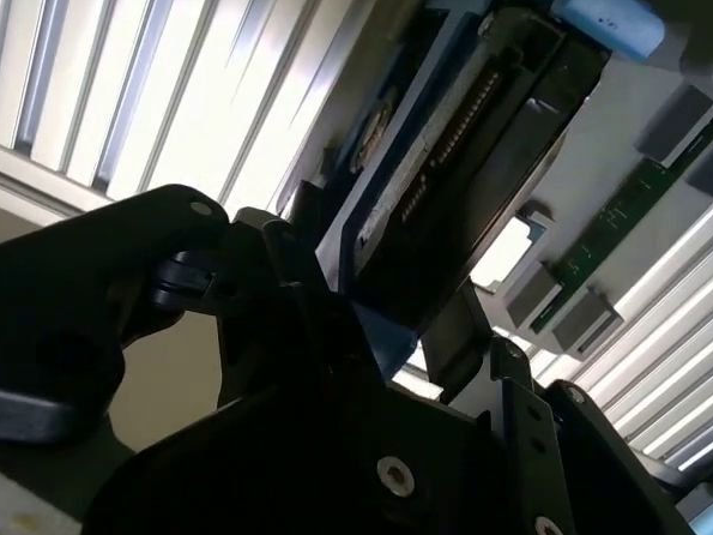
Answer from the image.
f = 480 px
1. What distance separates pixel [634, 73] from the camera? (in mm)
It's 217 mm away.
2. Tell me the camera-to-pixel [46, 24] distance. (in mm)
Somewhere near 216 mm.
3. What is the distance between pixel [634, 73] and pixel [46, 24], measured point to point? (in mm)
Around 273 mm.
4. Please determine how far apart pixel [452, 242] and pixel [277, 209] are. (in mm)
Around 172 mm, point to point.
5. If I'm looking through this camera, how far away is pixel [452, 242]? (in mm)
Its depth is about 99 mm.
